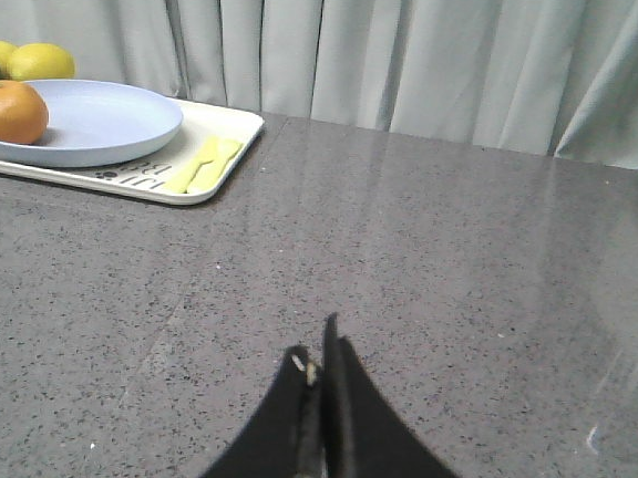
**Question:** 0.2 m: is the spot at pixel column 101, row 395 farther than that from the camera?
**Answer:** Yes.

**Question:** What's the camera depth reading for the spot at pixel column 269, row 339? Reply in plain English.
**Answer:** Roughly 0.353 m from the viewpoint.

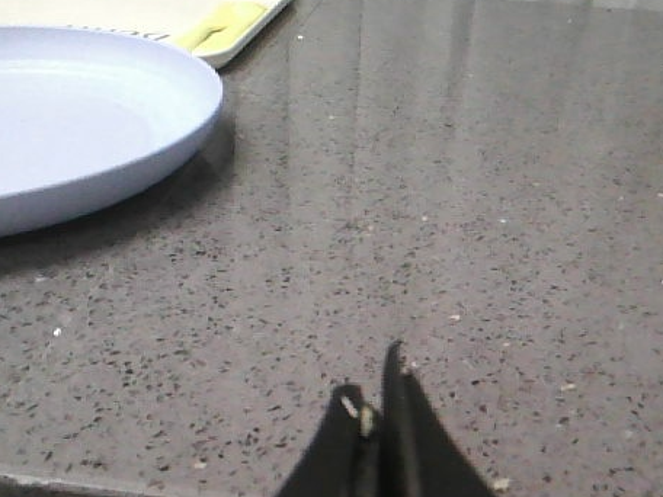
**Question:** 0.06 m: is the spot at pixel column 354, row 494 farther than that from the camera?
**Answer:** Yes.

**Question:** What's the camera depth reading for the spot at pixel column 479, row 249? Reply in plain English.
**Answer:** Roughly 0.288 m from the viewpoint.

